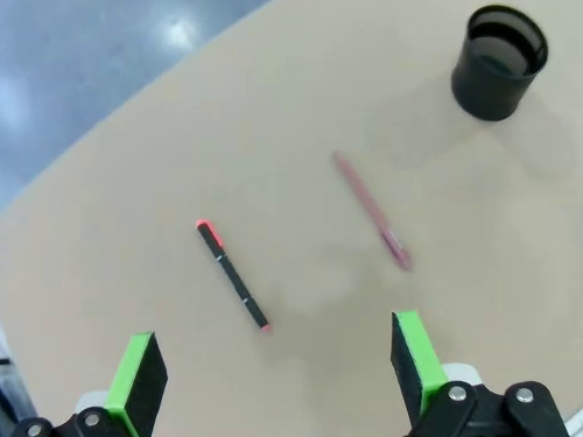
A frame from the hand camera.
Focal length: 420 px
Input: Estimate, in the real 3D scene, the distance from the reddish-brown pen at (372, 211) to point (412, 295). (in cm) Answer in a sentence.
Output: That's roughly 9.3cm.
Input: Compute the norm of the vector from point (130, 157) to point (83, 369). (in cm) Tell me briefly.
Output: Around 26.9cm.
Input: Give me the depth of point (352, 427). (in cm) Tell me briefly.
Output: Roughly 39.0cm.
